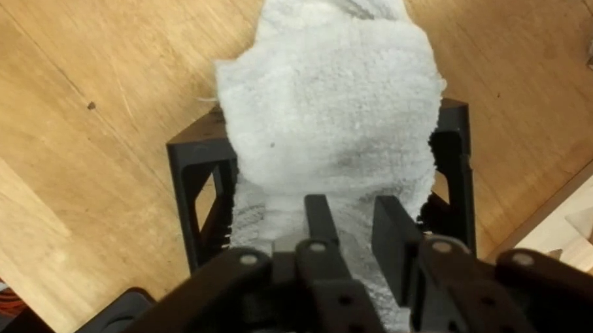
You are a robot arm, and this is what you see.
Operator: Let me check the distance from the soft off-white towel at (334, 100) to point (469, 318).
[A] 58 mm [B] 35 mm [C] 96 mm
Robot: C
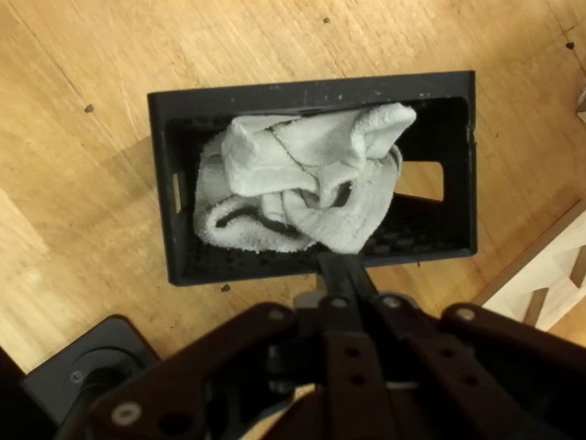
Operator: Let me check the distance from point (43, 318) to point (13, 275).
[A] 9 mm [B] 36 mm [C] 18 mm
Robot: B
